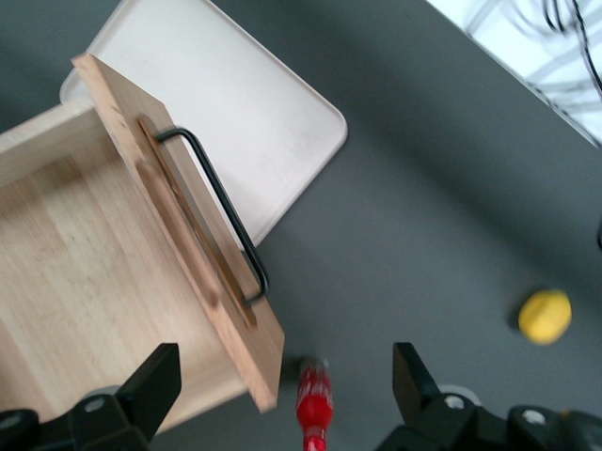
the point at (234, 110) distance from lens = 561 millimetres
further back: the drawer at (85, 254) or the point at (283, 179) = the point at (283, 179)
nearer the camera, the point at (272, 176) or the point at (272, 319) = the point at (272, 319)
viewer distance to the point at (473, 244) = 586 millimetres
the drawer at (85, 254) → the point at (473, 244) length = 546 millimetres
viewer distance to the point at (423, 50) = 546 millimetres
